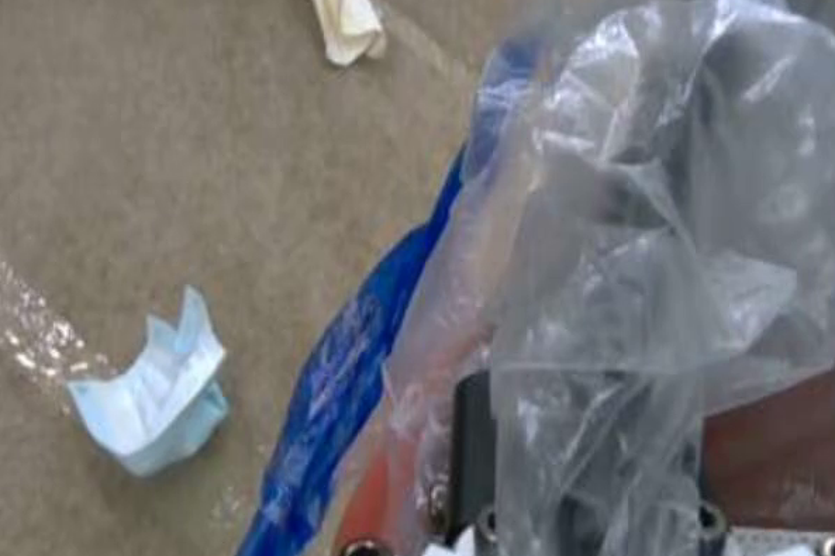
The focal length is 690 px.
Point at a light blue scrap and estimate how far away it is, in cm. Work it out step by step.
Position in the image: (157, 393)
Edges: (138, 356), (208, 441)
Size in the image = √((208 - 138)² + (441 - 356)²) = 110 px
Actual size ≈ 7.8 cm
Depth = focal length × actual size / size in the image = 690 × 7.8 / 110 = 48.9 cm
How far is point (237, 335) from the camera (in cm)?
55.9
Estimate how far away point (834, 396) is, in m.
0.22
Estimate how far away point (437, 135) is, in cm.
79.3
